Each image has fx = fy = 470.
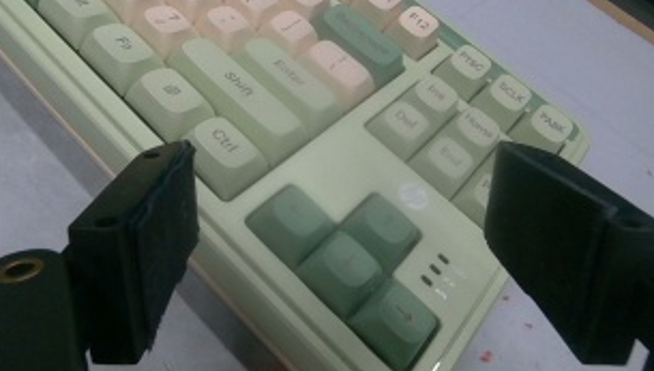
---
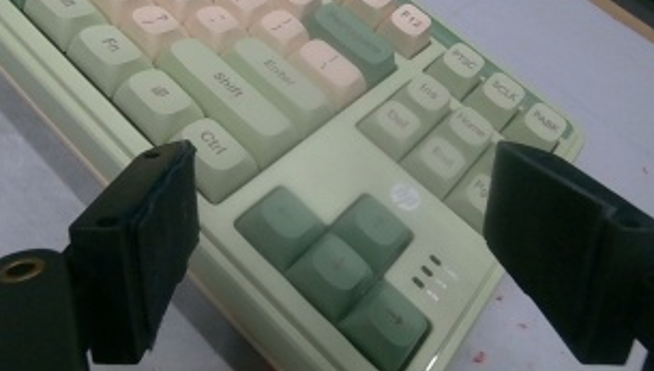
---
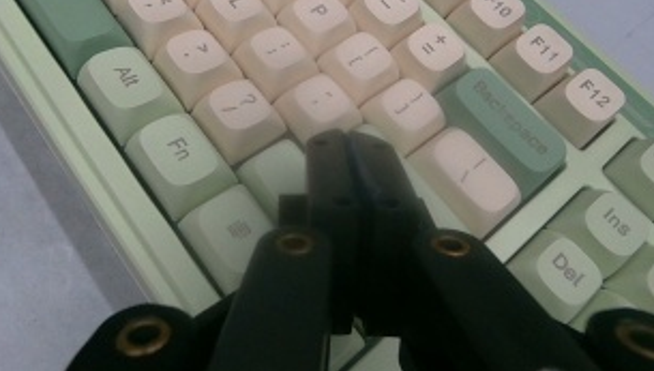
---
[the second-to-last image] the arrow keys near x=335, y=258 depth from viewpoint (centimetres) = 12.3
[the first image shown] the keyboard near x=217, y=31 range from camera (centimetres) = 15.7
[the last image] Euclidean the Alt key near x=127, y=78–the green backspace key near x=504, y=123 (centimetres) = 9.7
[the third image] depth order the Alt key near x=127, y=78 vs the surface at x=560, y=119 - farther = surface at x=560, y=119
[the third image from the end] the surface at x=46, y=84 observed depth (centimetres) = 13.9
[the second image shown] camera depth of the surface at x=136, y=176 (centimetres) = 7.8
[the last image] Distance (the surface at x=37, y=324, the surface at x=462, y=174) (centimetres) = 10.8
